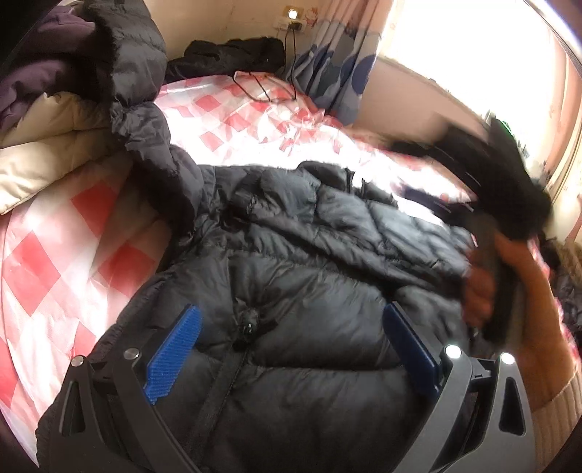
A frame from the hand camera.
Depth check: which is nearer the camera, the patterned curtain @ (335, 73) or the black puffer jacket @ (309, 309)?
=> black puffer jacket
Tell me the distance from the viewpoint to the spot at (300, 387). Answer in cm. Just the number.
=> 12
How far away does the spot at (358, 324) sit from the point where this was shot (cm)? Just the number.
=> 16
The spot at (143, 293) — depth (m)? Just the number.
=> 0.14
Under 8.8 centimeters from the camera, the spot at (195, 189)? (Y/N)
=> N.
